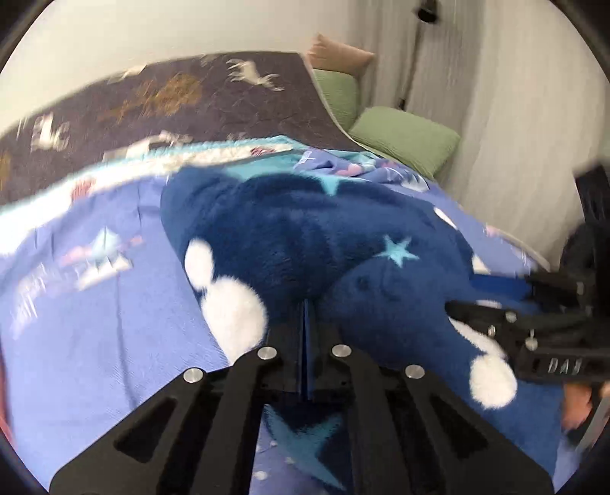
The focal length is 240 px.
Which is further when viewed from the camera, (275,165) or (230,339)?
(275,165)

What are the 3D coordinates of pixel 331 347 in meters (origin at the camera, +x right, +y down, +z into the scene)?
(0.010, 0.036, 0.079)

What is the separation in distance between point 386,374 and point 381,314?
4.2cm

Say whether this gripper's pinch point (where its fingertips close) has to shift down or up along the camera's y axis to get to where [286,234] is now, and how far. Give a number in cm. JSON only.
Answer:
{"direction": "up", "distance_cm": 4.2}

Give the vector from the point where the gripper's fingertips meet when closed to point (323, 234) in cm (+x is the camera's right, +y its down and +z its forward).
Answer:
(1.2, -4.2, 0.3)

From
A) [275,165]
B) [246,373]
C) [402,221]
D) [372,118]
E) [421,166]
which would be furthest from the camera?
[372,118]

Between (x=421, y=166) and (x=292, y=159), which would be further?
(x=421, y=166)

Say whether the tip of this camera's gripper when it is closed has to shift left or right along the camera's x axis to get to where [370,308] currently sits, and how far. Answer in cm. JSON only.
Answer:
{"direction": "right", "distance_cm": 3.4}

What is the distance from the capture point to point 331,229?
136 mm

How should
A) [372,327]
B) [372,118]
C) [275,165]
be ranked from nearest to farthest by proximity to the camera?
1. [372,327]
2. [275,165]
3. [372,118]

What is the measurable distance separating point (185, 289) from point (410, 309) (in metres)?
0.17

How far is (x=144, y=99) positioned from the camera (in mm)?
618

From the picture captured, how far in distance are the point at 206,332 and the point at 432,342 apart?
0.15 metres

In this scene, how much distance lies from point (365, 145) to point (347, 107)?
29.0 centimetres

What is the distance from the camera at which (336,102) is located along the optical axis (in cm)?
109.4

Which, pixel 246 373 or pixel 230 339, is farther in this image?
pixel 230 339

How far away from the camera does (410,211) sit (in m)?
0.18

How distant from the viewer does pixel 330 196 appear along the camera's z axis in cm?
16.7

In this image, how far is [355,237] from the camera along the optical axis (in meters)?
0.14

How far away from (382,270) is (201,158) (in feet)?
2.04

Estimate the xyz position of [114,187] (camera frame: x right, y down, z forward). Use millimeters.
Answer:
(-445, -142, 409)

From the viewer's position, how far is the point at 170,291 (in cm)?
17.6

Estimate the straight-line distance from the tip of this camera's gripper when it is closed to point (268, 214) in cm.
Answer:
5.8

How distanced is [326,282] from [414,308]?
0.05m

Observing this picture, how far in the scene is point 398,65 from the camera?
0.96 metres

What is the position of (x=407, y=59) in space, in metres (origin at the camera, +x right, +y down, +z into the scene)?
(0.589, -1.051, 0.897)

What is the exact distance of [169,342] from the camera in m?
0.14
